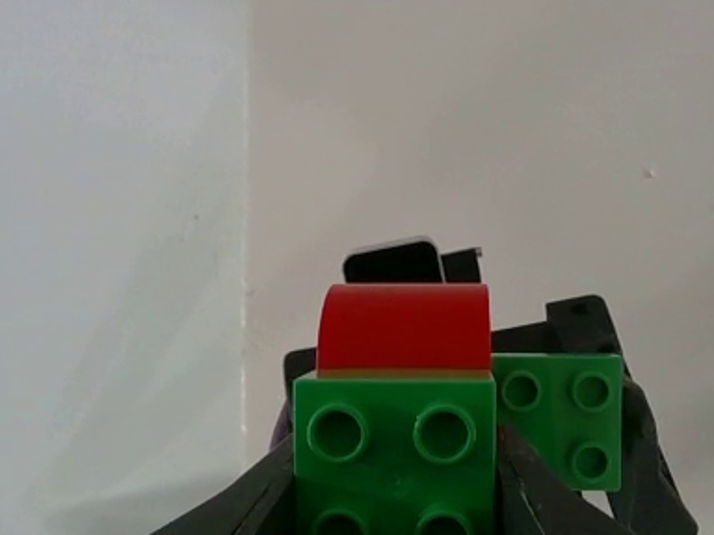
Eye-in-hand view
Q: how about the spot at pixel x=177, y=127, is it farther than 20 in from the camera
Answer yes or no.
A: yes
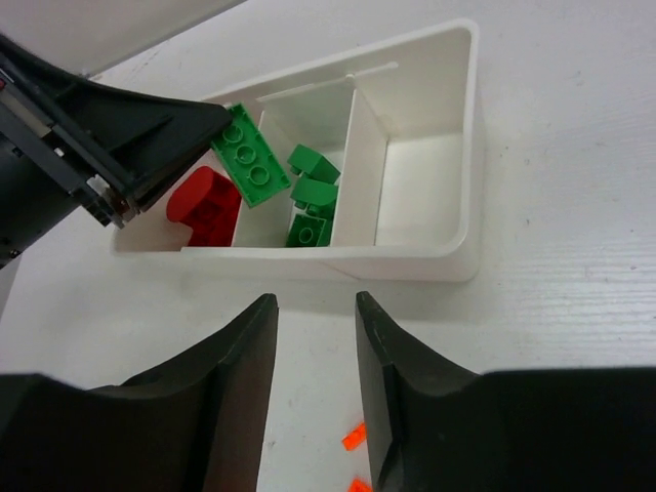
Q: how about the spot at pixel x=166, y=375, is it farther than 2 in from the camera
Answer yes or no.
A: yes
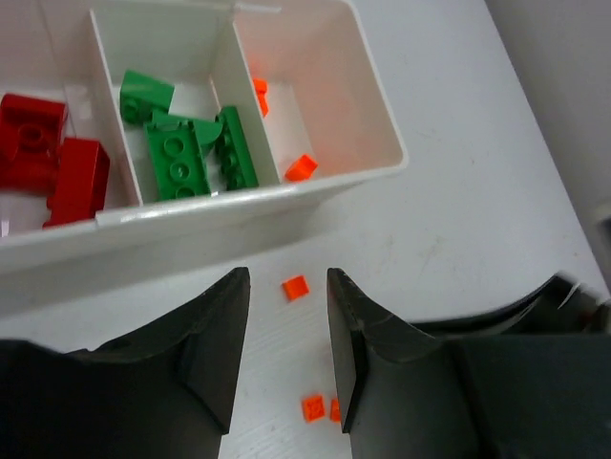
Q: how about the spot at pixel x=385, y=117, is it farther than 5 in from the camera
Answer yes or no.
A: yes
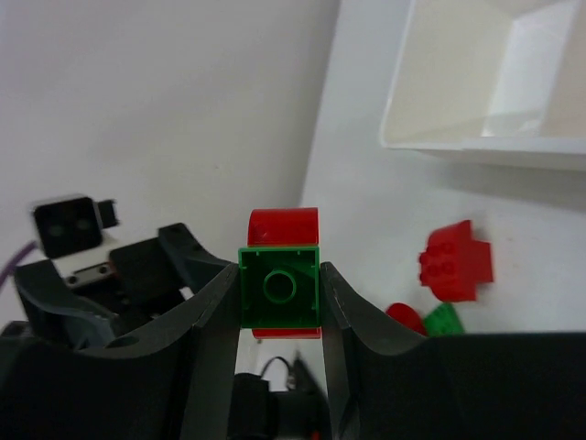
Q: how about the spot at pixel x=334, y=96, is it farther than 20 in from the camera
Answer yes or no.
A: yes
